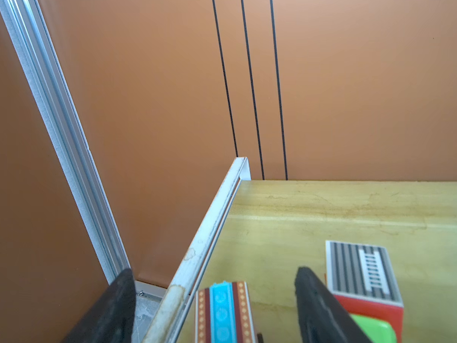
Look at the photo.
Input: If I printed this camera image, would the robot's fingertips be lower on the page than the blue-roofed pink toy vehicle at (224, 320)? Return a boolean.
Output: false
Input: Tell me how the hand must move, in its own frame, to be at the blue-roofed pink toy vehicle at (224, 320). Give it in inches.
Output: 0.2 in right, 0.6 in down, 0.2 in back
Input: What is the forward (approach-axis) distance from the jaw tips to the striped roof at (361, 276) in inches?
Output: 0.3 in
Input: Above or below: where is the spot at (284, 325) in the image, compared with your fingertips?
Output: below
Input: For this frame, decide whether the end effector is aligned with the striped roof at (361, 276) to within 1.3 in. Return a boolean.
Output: false
